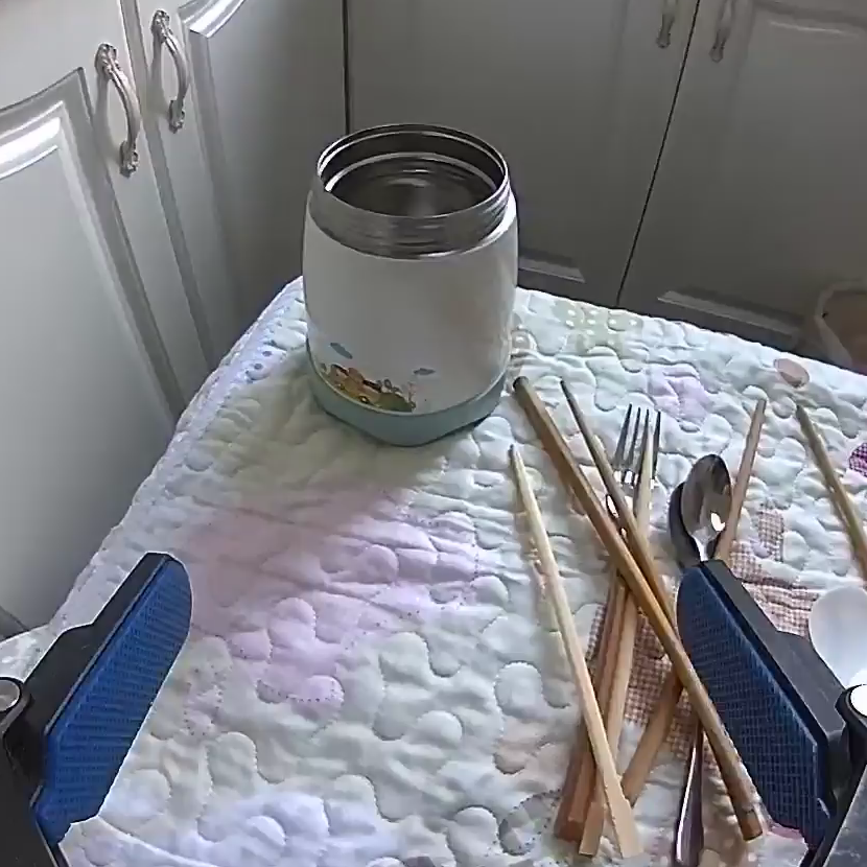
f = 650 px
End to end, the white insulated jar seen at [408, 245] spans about 15.3 cm.
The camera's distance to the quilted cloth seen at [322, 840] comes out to 19.9 cm.
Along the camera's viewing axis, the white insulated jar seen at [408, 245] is 24.0 cm out.
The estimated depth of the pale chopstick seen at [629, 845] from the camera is 18.7 cm.
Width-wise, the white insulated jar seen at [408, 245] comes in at 9.1 cm.
